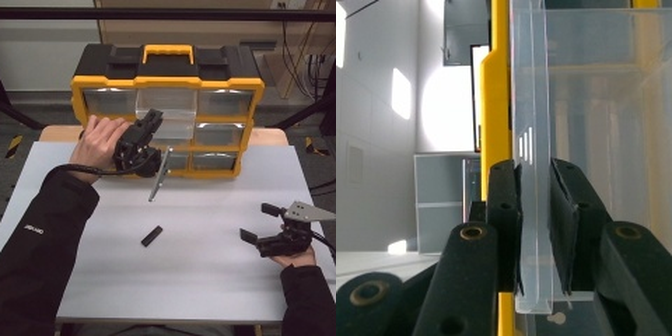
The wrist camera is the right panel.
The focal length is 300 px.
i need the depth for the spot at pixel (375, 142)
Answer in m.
3.158 metres.
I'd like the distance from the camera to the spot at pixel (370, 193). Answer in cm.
299.5 centimetres.
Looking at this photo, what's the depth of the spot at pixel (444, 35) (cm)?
405.9 centimetres.
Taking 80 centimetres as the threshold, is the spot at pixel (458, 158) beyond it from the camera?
Yes.
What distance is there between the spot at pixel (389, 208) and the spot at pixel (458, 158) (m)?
1.753 metres.
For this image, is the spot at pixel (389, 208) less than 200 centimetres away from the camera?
No.
